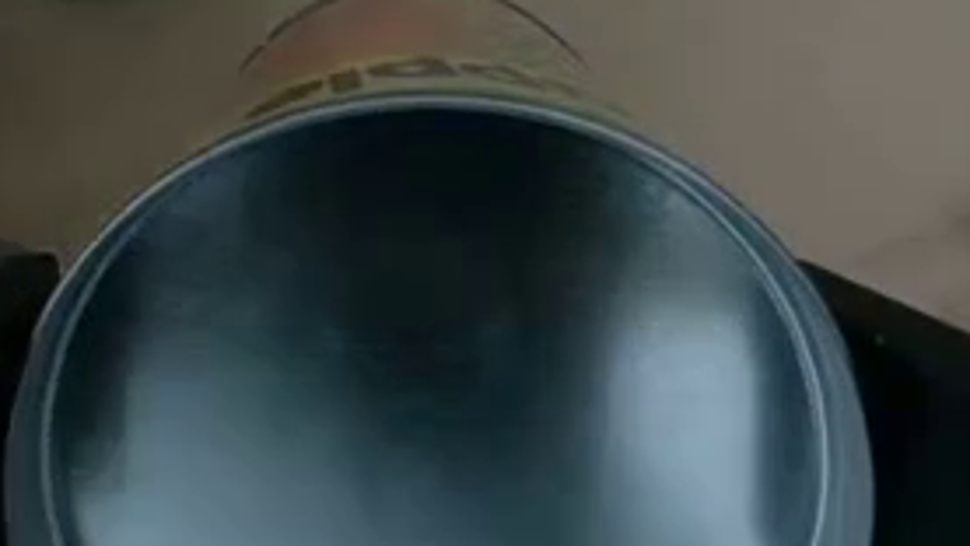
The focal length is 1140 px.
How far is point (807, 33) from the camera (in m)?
0.20
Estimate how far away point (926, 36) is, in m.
0.20
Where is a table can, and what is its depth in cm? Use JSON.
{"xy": [442, 481], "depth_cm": 8.7}
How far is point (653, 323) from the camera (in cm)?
8.5
